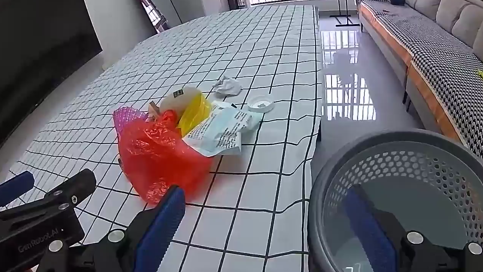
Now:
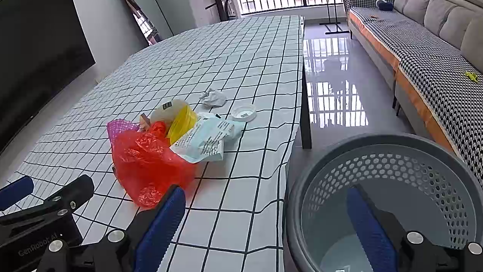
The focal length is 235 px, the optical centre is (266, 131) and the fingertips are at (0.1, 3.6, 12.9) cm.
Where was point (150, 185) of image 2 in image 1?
[160, 180]
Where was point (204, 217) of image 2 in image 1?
[219, 216]
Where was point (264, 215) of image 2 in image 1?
[287, 216]
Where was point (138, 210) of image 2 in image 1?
[144, 207]
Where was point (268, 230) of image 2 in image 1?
[292, 233]
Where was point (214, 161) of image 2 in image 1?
[231, 155]
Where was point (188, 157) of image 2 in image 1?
[203, 150]
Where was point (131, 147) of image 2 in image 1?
[139, 138]
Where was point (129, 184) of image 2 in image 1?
[136, 178]
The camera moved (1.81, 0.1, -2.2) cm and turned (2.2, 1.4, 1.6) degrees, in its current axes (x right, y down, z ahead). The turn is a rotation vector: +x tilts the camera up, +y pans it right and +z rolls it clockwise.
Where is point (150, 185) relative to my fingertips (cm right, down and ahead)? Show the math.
In image 1: (160, 180)
Lens distortion: too large to triangulate
Depth ~ 23.6 cm
Right of the camera ~ -13.0 cm
Down from the camera ~ 6.0 cm
Offset = (right, down, depth) - fingertips = (-13.0, 6.0, 23.6) - (0.1, 3.6, 12.9) = (-13.1, 2.4, 10.7) cm
Would the fingertips close on that exact spot? no
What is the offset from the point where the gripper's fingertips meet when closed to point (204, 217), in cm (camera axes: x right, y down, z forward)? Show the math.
In image 1: (219, 216)
Lens distortion: too large to triangulate
Depth ~ 24.1 cm
Right of the camera ~ -6.8 cm
Down from the camera ~ 9.5 cm
Offset = (right, down, depth) - fingertips = (-6.8, 9.5, 24.1) - (0.1, 3.6, 12.9) = (-6.9, 5.9, 11.2) cm
Would the fingertips close on that exact spot? no
